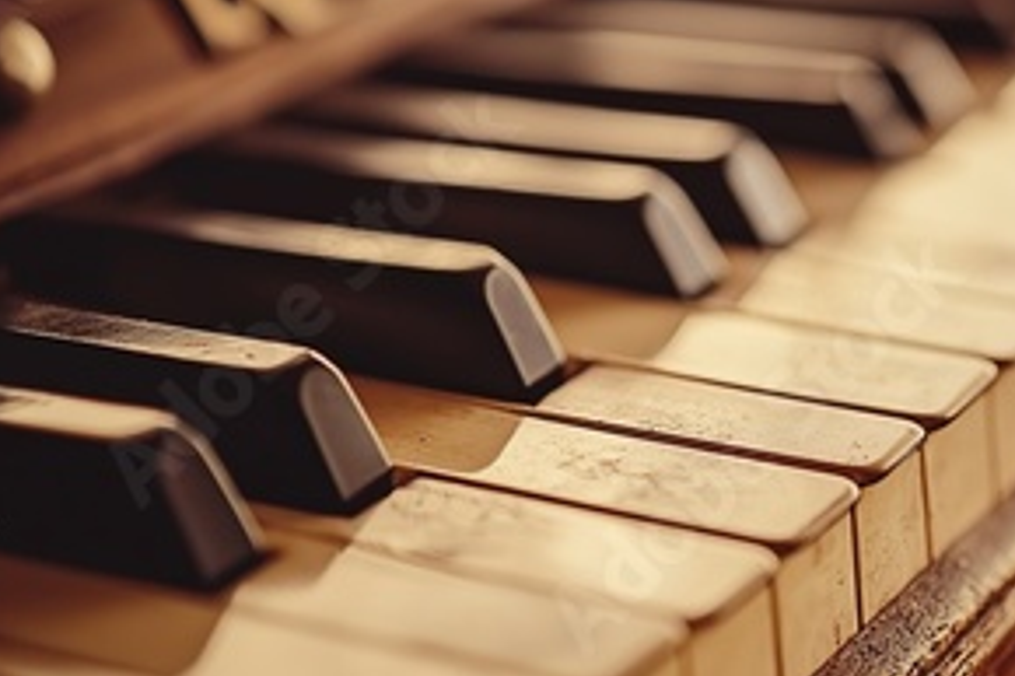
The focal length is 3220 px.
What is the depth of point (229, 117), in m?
0.504
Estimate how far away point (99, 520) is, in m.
0.379
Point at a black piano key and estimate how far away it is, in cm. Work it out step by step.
Location: (302, 292)
Opposite edges: (8, 236), (554, 341)
Size in the image = √((554 − 8)² + (341 − 236)²) = 556 px
Physical size ≈ 7.5 cm
Distance from the camera = focal length × physical size / size in the image = 3220 × 7.5 / 556 = 43.4 cm
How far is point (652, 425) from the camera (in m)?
0.414
